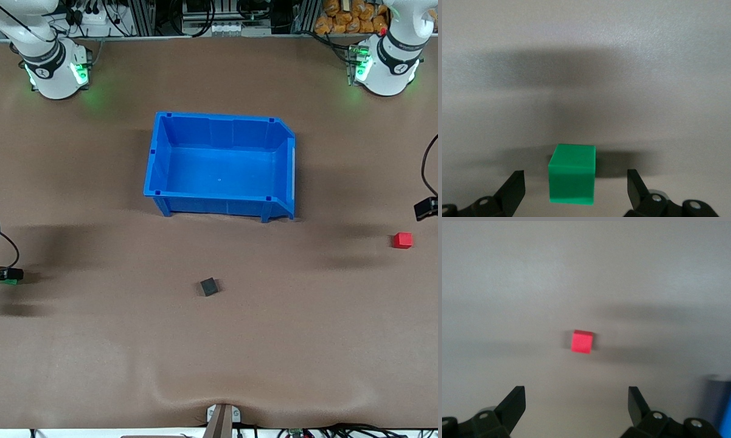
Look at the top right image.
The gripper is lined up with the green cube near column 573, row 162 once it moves 0.1cm to the left and 2.2cm up.
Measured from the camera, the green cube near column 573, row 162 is 13.4cm away.
